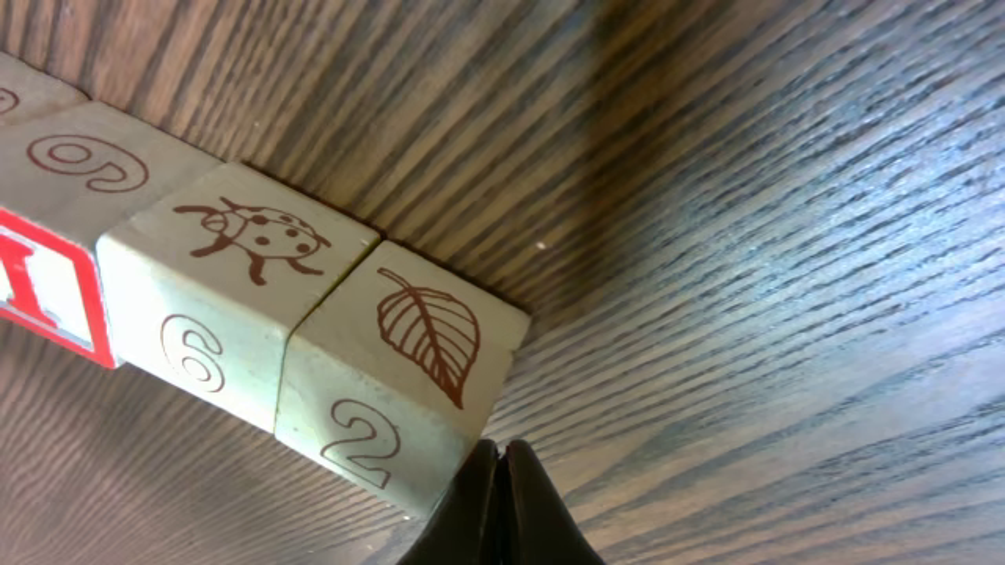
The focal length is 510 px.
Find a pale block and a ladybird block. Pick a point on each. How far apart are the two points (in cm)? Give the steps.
Pale block: at (399, 352), depth ≈ 8.0 cm
Ladybird block: at (225, 261), depth ≈ 8.0 cm
Difference in the image plane ≈ 3.1 cm
Depth difference = 8.0 − 8.0 = 0.0 cm
Total distance = √(difference in the image plane² + depth difference²) = √(3.1² + 0.0²) = 3.1 cm
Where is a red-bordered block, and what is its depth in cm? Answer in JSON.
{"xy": [51, 287], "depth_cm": 8.4}
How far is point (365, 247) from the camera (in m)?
0.091
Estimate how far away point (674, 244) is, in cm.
8.0
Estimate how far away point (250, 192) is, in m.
0.091
